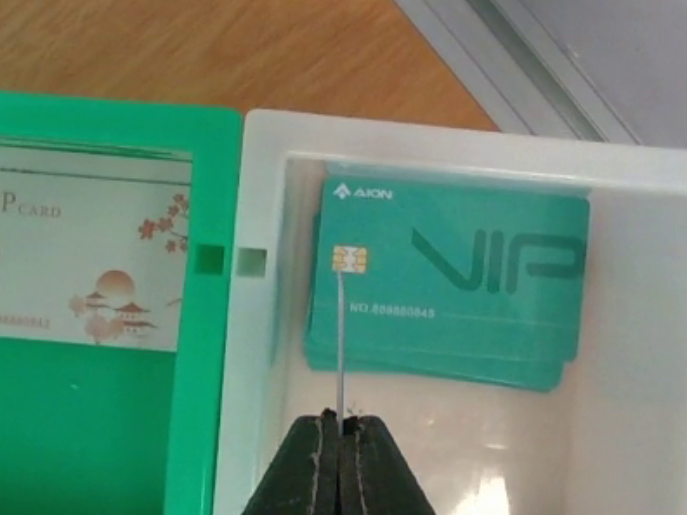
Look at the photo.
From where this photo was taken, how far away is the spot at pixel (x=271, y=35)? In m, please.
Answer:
It's 0.229 metres away.
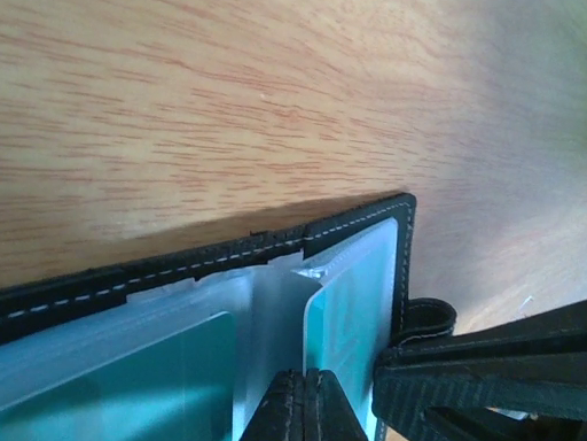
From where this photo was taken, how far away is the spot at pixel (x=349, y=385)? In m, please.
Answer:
It's 0.122 metres away.
